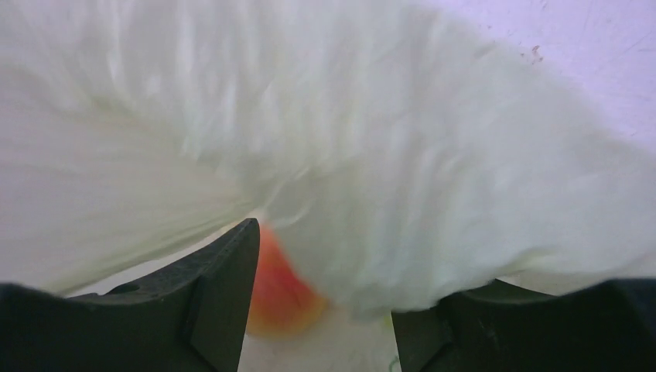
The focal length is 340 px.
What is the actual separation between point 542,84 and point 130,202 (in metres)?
0.34

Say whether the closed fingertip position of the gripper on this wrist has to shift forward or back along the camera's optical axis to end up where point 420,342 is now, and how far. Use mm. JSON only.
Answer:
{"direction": "back", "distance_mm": 60}

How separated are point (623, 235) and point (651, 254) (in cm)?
1.4

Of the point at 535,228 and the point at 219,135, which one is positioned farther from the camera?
the point at 219,135

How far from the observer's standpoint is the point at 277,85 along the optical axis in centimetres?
33.2

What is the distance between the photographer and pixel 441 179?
24.5cm

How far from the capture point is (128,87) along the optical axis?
1.166 feet

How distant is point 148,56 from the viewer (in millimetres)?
358

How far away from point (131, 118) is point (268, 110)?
0.15 meters

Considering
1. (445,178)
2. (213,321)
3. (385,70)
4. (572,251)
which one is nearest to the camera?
(213,321)

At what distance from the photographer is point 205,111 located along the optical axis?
0.33 m

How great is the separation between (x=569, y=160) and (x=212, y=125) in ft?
0.96

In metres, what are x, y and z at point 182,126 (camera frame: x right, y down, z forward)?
(-0.142, -0.058, 0.333)

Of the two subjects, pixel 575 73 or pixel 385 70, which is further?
pixel 385 70

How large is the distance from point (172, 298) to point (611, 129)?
0.25m

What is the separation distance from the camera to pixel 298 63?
33.2 centimetres

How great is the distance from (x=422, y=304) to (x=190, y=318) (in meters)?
0.06

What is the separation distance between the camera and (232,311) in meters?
0.10

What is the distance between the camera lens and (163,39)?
0.36 metres

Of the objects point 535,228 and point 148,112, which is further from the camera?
point 148,112

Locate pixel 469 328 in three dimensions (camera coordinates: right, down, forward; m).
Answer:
(0.026, 0.026, 0.061)

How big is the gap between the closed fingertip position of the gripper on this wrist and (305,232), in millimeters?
120

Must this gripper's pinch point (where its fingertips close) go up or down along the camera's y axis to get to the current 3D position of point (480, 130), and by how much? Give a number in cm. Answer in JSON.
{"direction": "up", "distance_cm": 5.9}

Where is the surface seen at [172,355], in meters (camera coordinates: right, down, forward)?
(-0.029, 0.032, 0.063)

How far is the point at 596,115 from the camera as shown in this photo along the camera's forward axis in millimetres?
211

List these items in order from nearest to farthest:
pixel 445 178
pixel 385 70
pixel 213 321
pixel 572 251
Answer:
pixel 213 321 < pixel 572 251 < pixel 445 178 < pixel 385 70

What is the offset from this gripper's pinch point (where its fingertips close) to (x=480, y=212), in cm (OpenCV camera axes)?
(10.7, 0.0, 7.5)
